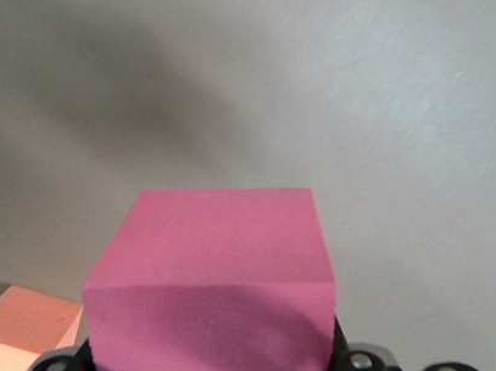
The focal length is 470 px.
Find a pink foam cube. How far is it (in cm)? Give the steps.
Pixel: (209, 292)
Opposite edges: (85, 310), (334, 310)
Span in pixels = 334 - 85 = 249 px
Real span ≈ 5.7 cm
Distance from the camera = focal length * real span / span in pixels = 470 * 5.7 / 249 = 10.8 cm
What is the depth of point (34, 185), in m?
0.35
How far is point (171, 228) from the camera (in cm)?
13.5
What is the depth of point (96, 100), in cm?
33.0
